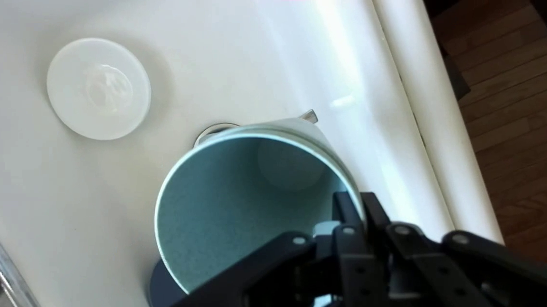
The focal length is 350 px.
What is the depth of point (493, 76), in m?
1.23
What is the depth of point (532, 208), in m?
1.32
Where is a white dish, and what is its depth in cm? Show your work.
Position in the image: (98, 88)
Edges: (47, 89), (150, 89)
Size in the image = 150 - 47 = 103 px
Real size ≈ 14.0 cm
Depth = focal length × real size / size in the image = 350 × 14.0 / 103 = 47.6 cm
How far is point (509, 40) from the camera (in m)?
1.20
